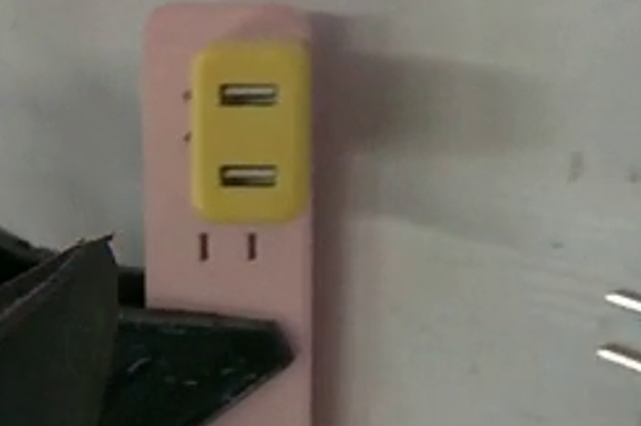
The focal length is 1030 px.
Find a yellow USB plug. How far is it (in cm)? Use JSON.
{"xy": [249, 90], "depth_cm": 22.3}
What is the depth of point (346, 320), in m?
0.296
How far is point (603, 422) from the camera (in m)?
0.244
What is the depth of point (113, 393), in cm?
26.5
